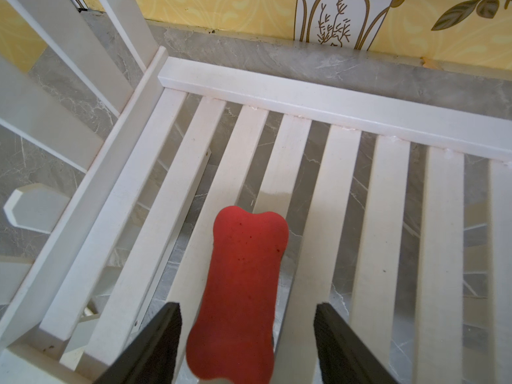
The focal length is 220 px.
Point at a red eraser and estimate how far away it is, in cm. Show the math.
Position in the image: (228, 343)
Opposite edges: (204, 291), (275, 299)
Span in the image = √((275 − 204)² + (299 − 291)²) = 71 px
Physical span ≈ 3.3 cm
Distance = focal length × physical span ÷ span in the image = 220 × 3.3 ÷ 71 = 10.2 cm
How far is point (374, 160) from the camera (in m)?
0.137
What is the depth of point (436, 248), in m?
0.117
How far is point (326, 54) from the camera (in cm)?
34.2
